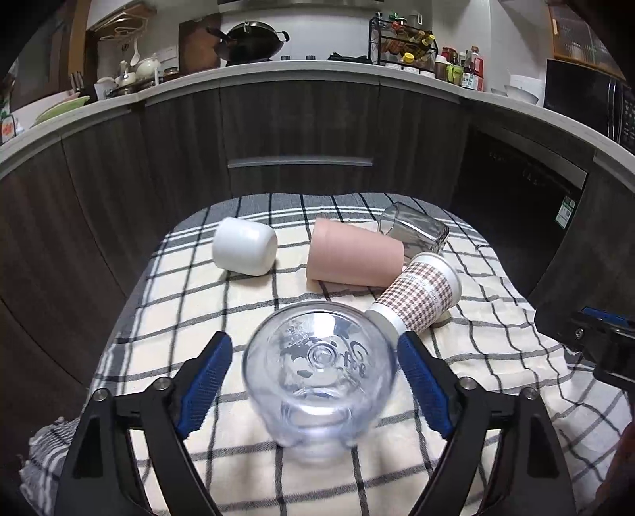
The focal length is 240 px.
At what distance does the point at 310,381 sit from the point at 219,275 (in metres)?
0.25

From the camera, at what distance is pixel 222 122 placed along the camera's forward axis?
2.499 feet

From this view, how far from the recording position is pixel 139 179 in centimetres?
78.2

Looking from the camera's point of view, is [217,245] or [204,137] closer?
[217,245]

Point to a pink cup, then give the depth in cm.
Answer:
[353, 256], 25.6 cm

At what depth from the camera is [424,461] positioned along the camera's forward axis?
0.14m

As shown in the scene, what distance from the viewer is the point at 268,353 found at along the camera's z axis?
94 mm

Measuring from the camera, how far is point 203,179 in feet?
2.99

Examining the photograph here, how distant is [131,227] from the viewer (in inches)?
30.01

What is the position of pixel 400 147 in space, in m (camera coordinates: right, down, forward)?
(0.345, -0.496, 0.859)

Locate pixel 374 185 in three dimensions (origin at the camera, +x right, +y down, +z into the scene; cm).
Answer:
(25.4, -35.9, 97.4)

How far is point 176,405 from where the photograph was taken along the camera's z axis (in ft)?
0.20

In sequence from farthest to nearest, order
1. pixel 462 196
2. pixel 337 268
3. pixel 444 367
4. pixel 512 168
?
1. pixel 462 196
2. pixel 512 168
3. pixel 337 268
4. pixel 444 367

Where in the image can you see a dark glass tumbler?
(413,228)

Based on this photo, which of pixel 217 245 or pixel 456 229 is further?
pixel 456 229

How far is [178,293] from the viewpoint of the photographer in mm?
278

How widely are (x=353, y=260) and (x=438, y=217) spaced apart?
293 millimetres

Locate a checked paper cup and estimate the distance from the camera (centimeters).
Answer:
(417, 296), 20.9 centimeters

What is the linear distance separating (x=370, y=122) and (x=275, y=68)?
1.352 feet

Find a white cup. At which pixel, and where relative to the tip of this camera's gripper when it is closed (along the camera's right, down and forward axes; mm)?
(244, 246), offset (-79, -61, 137)

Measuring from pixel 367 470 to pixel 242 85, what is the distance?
102.6cm

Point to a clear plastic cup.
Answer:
[320,371]
